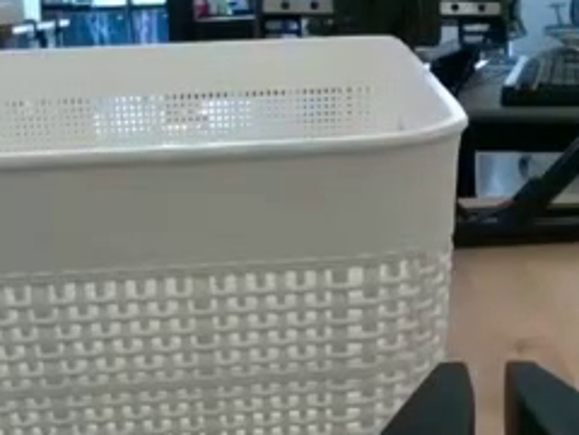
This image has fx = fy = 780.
Depth estimate for the point at column 206, row 27, please. (Unit: metres) Just the number.
1.266

Guess how far the point at column 353, row 254 is from the lens. (Unit: metres) Just the number.
0.147

What's the distance between the point at column 353, row 254 and the point at column 493, row 337 in metres? Just the number.
0.422

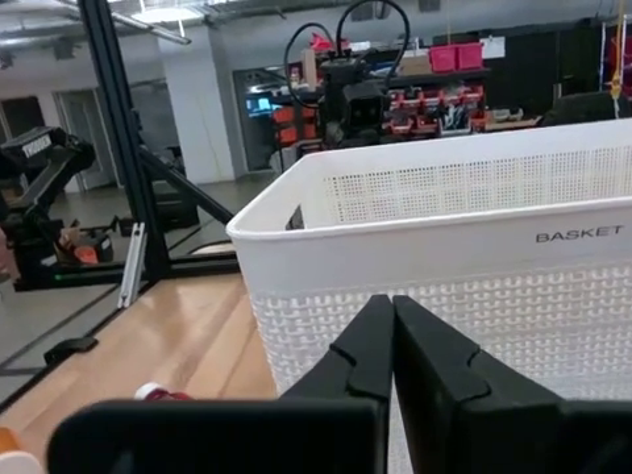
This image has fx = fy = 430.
Depth estimate for the point at column 146, row 61, please. (Unit: metres) Just the number.
4.907

Guess how far the point at column 71, row 102 is from the lens. (Unit: metres) Just the number.
4.800

What's the distance between the point at column 19, row 154 and the point at column 146, row 61 in metres? Just the number.
4.707

